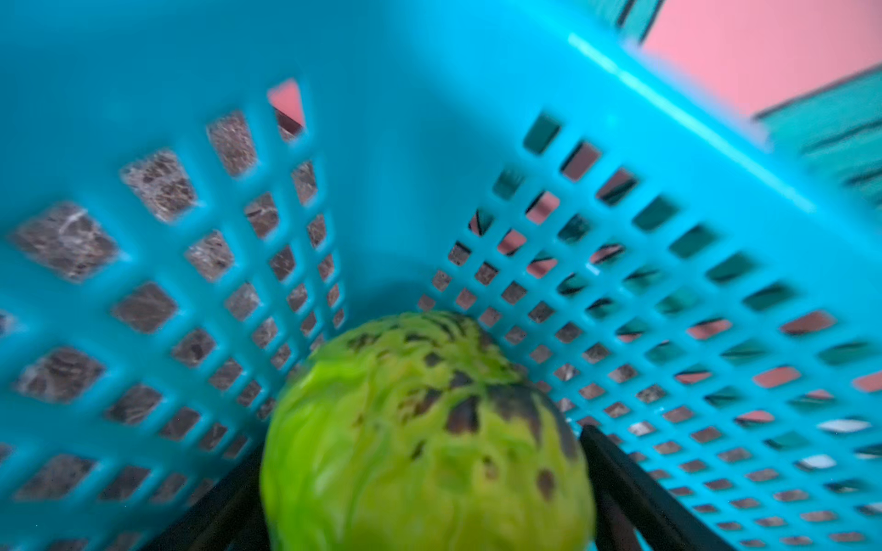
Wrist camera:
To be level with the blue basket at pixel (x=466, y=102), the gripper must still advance 0.2 inches.
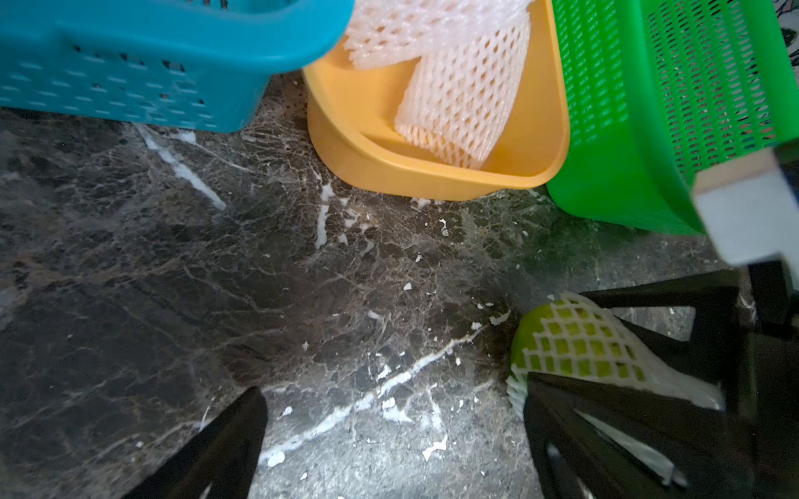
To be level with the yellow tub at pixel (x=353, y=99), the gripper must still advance 5.9 inches.
